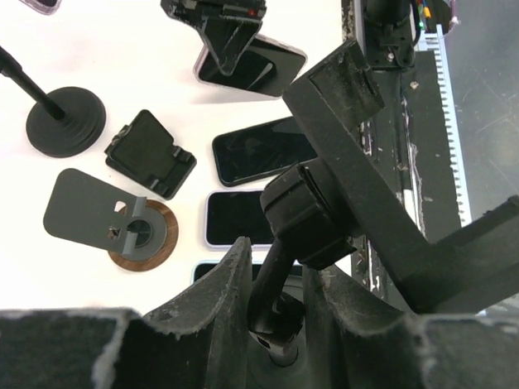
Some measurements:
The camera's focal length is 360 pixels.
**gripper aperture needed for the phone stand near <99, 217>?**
about 0.065 m

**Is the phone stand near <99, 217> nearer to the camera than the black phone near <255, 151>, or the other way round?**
the phone stand

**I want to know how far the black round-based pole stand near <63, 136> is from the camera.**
about 0.500 m

